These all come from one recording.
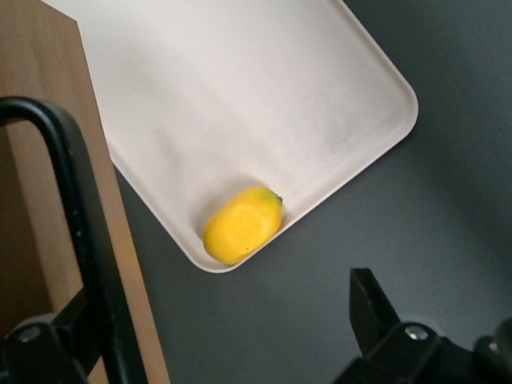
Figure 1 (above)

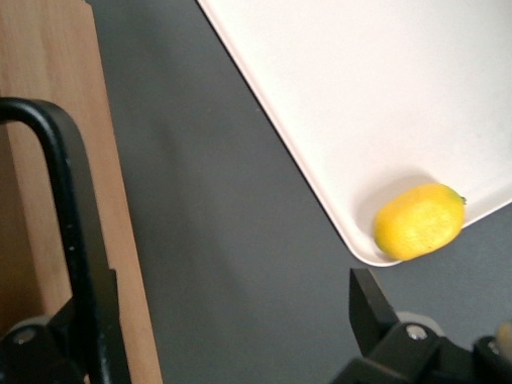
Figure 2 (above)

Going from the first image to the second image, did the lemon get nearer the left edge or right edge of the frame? right edge
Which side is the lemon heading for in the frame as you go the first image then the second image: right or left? right
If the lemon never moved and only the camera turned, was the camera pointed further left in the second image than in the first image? yes
